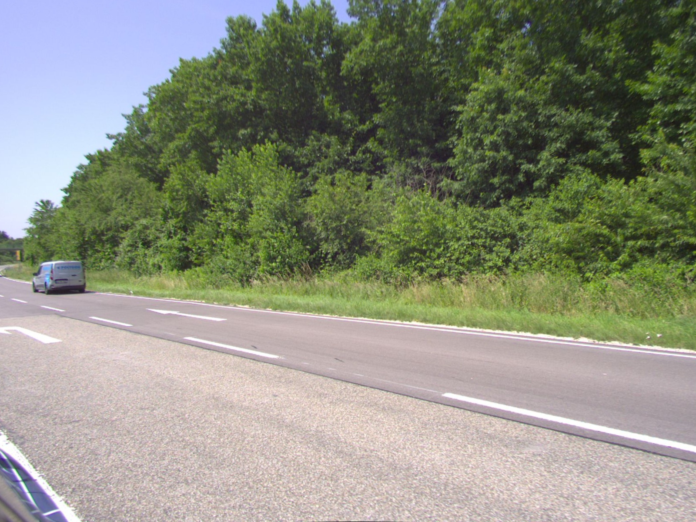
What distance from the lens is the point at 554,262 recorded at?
13.3 metres

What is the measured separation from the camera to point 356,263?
802 inches

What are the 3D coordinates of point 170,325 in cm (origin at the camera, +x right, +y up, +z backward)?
(-456, -162, -1130)

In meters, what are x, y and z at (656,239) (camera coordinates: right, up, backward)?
(8.85, 0.60, -12.21)

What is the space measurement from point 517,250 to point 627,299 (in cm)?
520

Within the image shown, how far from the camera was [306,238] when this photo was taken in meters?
20.9

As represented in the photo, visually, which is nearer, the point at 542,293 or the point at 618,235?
the point at 542,293

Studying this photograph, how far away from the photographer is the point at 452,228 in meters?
15.4

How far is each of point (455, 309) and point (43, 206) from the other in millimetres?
68915

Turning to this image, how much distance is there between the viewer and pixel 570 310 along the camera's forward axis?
10.4 metres

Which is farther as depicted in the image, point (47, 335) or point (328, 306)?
point (328, 306)

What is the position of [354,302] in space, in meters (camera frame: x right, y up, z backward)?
(0.23, -1.38, -15.09)

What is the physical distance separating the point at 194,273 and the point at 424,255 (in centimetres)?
1600

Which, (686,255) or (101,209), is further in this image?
(101,209)

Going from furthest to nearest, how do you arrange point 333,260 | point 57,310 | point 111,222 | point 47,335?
point 111,222 → point 333,260 → point 57,310 → point 47,335

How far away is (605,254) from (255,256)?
15.1 m

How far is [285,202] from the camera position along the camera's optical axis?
20.6 metres

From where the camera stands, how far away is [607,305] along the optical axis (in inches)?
405

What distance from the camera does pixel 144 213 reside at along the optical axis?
36.5 meters

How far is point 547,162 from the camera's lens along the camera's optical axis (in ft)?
66.1

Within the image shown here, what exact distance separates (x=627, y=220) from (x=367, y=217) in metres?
12.6

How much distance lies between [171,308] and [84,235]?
34.2 meters

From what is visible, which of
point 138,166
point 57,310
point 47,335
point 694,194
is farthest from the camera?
point 138,166
